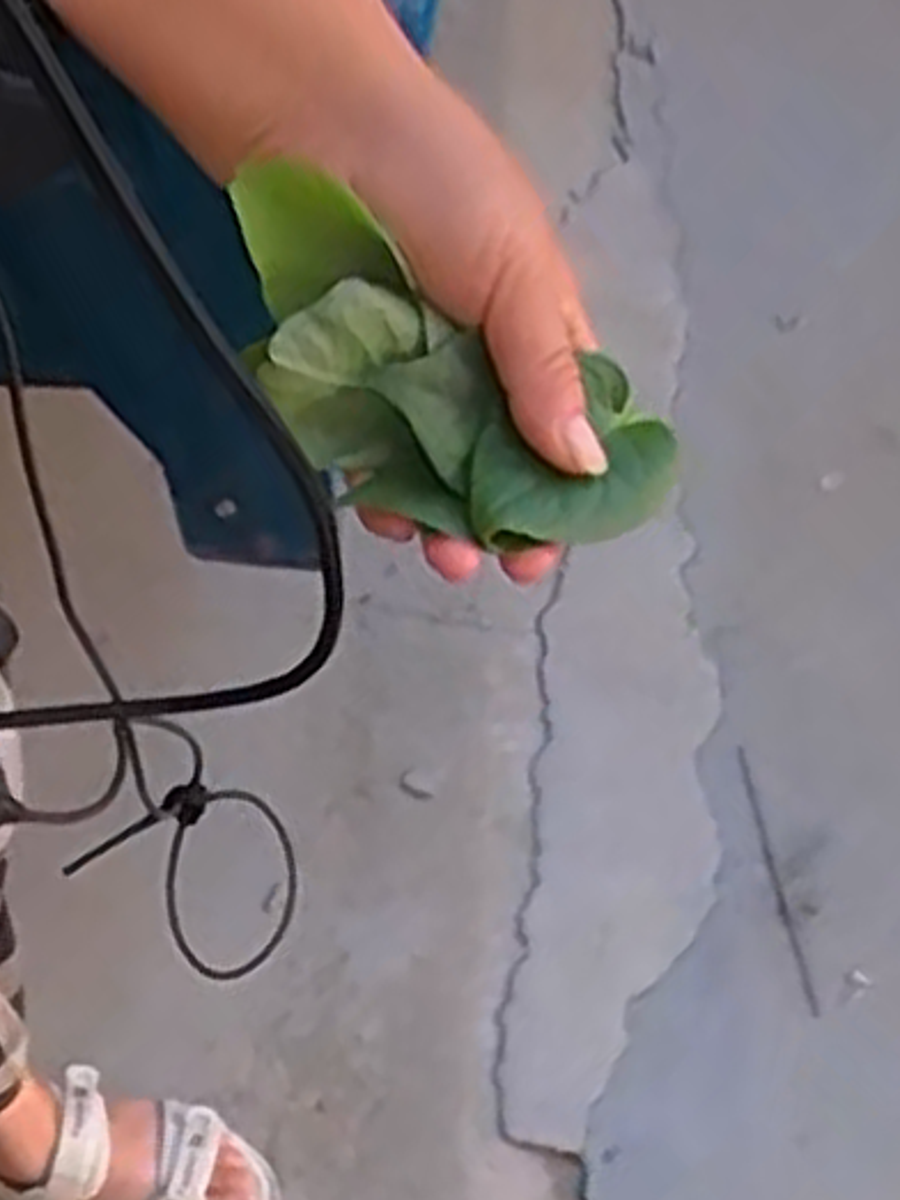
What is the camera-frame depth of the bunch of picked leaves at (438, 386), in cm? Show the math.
Edge pixels: (227, 190), (674, 478)
Real span across the view ≈ 13.9 cm
Apparent span = sqrt((674 - 227)^2 + (478 - 190)^2) = 532 px
Focal length ≈ 1530 px
Depth = focal length * real span / apparent span = 1530 * 13.9 / 532 = 40.0 cm
